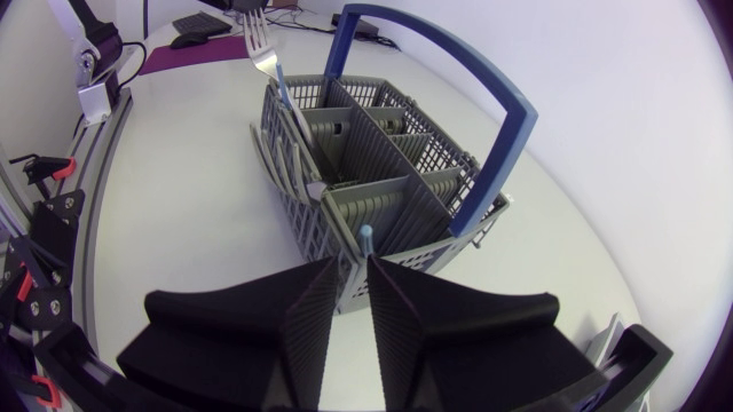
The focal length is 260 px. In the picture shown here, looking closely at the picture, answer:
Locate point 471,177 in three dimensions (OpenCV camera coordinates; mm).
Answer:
(105, -14, 222)

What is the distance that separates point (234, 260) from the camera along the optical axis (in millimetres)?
227

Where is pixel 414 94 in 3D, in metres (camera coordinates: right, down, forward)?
(0.147, -0.250, 0.616)

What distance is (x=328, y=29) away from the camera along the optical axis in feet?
3.107

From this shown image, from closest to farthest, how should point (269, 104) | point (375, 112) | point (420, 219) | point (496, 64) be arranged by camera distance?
point (420, 219)
point (269, 104)
point (375, 112)
point (496, 64)

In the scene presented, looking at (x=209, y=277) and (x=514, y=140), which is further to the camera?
(x=209, y=277)

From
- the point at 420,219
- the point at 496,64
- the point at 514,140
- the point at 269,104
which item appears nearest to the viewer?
the point at 514,140

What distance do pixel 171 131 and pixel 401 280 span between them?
0.414 m

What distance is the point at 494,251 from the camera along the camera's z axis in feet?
1.040

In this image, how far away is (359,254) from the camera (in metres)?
0.127

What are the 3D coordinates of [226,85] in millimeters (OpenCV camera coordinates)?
(-262, -217, 447)

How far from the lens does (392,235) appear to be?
0.731ft

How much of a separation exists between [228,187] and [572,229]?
0.631m

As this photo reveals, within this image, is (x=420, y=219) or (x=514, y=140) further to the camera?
(x=420, y=219)

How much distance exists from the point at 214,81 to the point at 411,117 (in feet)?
1.377

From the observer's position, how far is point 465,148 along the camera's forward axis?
0.491m

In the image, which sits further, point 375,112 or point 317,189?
point 375,112

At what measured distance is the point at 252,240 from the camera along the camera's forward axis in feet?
0.810

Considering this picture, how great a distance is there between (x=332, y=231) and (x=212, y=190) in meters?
0.205

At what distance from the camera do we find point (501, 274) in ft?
0.959

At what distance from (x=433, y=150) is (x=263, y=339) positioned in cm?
25.4

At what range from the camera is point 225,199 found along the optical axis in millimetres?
271

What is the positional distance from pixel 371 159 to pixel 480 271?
198mm
